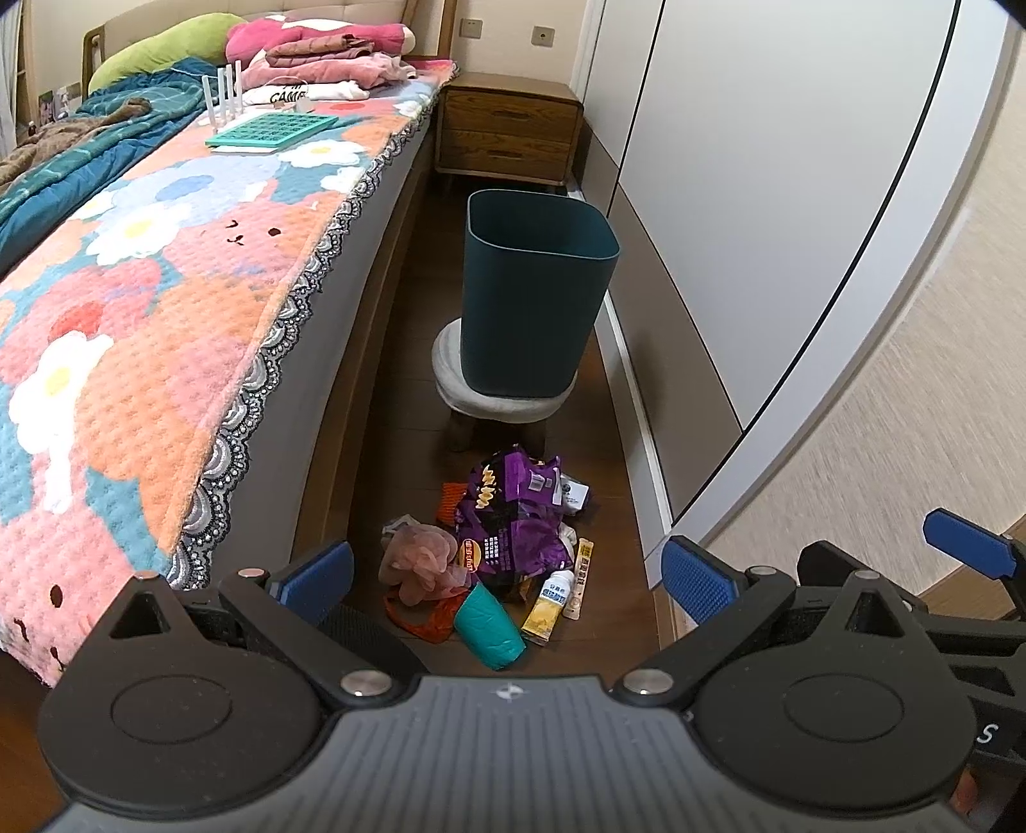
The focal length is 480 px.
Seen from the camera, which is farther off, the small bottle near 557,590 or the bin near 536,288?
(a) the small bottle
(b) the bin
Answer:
a
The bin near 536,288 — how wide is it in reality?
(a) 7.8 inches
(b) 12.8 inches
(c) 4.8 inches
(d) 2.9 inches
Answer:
a
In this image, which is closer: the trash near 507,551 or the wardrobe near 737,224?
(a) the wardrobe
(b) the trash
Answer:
a
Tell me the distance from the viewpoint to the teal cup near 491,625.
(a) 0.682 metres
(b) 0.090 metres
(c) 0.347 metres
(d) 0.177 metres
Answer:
a
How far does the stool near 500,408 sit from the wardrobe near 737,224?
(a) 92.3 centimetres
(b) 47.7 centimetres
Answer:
b
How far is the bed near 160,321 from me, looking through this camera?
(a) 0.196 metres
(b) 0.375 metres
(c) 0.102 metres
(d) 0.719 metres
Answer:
b
